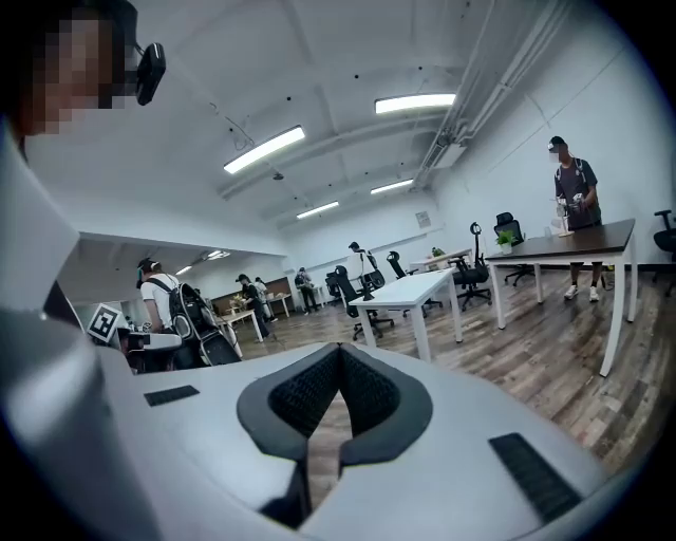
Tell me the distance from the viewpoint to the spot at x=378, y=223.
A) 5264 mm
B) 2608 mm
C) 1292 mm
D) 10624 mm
A
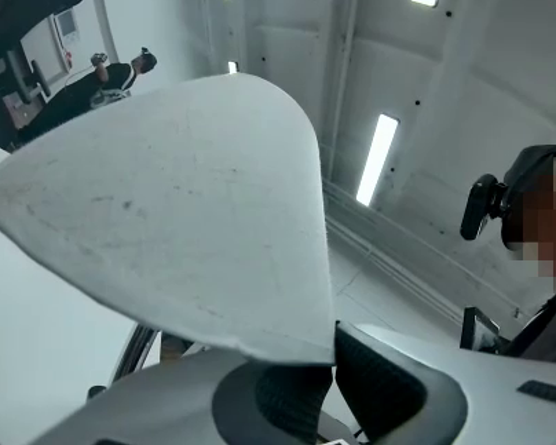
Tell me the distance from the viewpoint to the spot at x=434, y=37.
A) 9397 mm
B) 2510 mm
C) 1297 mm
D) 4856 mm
C
